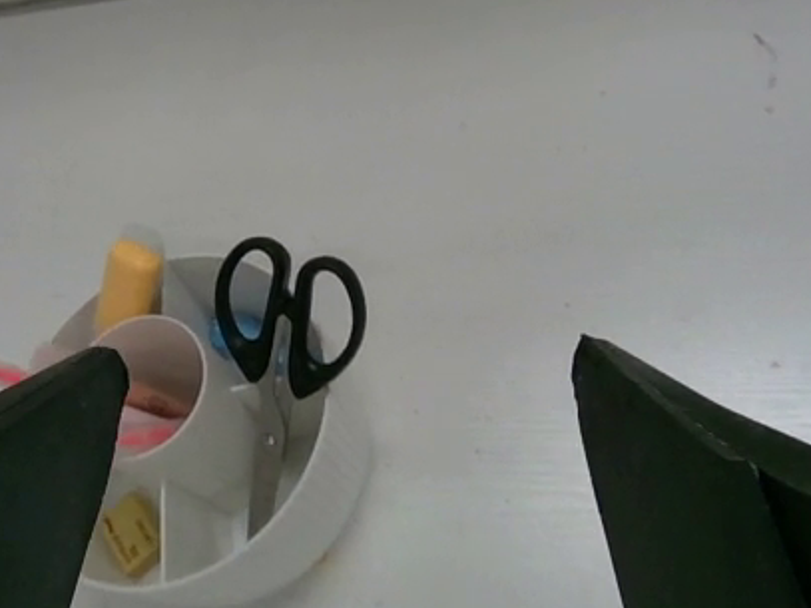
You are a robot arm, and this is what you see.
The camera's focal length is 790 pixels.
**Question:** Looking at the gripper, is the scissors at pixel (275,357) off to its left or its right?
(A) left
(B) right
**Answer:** (A) left

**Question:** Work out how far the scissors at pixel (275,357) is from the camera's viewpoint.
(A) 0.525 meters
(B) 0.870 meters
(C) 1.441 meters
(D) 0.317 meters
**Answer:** (D) 0.317 meters

